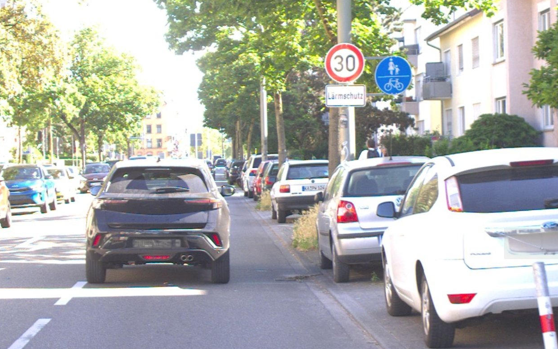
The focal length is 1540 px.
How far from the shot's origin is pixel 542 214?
1109 cm

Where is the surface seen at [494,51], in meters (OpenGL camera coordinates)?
(10.31, 5.84, -73.79)

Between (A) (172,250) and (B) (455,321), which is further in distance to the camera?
(A) (172,250)

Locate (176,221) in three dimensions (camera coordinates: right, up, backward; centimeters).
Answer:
(-120, -54, -1785)

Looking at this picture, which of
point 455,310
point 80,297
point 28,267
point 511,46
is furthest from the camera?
point 511,46

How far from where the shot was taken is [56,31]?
196 feet

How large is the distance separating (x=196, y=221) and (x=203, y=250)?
354 mm

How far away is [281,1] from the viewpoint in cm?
2549

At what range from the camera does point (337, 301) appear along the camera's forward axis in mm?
16430

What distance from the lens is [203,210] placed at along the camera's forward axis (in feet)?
59.3

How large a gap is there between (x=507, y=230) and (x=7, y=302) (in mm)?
7071

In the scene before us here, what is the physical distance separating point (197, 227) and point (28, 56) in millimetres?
40781

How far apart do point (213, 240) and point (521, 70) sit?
4538 cm

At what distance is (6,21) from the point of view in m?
59.0

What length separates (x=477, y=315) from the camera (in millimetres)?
11186

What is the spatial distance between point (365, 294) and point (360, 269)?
4.80 ft

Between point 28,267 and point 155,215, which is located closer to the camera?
point 155,215

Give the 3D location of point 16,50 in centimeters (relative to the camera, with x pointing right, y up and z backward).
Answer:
(-973, 458, -5699)

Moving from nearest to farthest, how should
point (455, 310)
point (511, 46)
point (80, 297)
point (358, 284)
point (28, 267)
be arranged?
1. point (455, 310)
2. point (80, 297)
3. point (358, 284)
4. point (28, 267)
5. point (511, 46)

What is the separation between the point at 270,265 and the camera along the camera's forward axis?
2164 cm

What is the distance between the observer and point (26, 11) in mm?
59858

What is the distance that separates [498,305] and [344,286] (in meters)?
7.04
